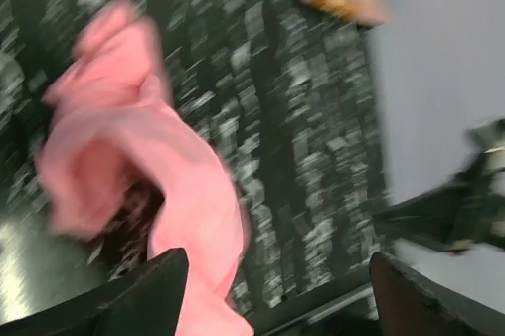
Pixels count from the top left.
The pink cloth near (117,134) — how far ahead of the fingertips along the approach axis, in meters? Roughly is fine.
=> 0.18 m.
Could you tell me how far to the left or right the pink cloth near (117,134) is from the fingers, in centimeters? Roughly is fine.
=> Left 14 cm.
